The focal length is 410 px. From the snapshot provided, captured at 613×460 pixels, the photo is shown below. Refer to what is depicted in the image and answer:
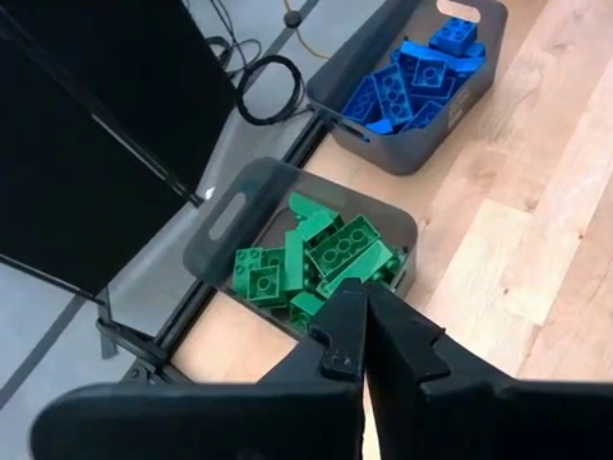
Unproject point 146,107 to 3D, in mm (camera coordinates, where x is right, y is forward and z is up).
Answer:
(-538, 1418, 410)

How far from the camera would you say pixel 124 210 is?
1515mm

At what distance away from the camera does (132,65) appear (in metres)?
1.34

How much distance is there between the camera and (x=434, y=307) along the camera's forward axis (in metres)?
0.38

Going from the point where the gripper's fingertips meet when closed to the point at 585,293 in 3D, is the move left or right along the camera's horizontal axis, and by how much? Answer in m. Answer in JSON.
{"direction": "right", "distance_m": 0.225}

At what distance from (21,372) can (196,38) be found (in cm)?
144.1

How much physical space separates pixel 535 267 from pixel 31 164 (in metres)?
1.33

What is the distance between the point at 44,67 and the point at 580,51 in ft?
3.95

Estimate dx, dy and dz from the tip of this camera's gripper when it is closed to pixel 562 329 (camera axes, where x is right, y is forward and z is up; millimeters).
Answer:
(201, 228, -64)

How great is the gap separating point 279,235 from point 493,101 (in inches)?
11.31

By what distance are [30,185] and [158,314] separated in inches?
22.87

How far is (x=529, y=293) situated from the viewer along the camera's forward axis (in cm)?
35.9

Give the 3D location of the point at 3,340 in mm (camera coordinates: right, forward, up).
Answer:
(-1249, 1744, -456)

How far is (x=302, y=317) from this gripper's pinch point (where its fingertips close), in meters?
0.29

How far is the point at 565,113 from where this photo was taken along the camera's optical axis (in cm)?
42.6

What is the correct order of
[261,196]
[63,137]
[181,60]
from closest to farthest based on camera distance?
1. [261,196]
2. [63,137]
3. [181,60]

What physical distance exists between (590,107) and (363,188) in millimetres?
252

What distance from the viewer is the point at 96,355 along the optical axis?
1538 millimetres

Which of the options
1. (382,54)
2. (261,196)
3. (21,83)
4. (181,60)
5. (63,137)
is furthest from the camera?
(181,60)

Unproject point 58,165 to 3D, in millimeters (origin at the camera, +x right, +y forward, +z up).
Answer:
(-745, 1272, 193)

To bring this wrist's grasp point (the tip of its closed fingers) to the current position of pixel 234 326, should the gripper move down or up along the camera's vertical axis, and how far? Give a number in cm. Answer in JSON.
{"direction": "down", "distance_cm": 8.2}

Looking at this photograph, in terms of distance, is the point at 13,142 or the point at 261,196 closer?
the point at 261,196

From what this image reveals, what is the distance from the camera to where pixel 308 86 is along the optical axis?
1.490 feet

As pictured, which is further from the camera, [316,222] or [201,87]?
[201,87]

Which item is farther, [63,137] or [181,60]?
[181,60]

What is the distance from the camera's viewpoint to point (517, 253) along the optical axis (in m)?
0.38

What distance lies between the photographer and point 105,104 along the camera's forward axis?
127.8 centimetres
